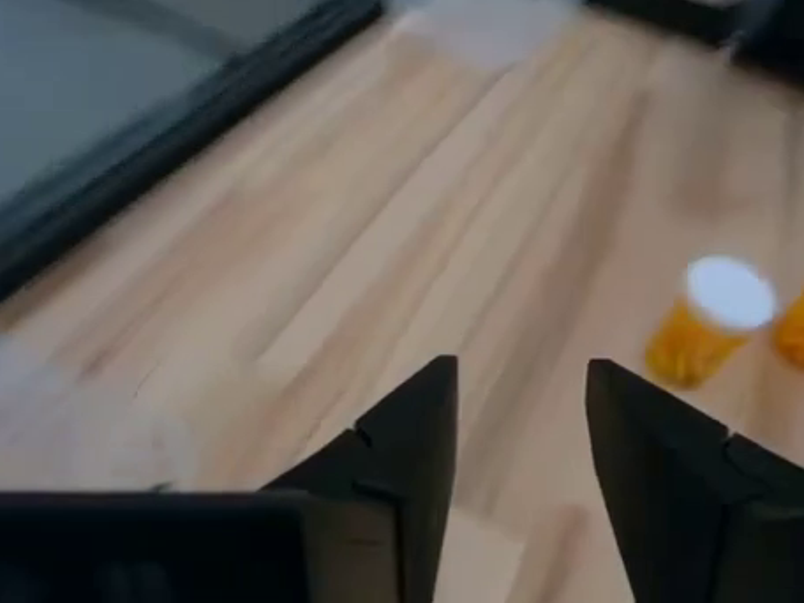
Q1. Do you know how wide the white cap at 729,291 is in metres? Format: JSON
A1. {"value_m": 0.044}

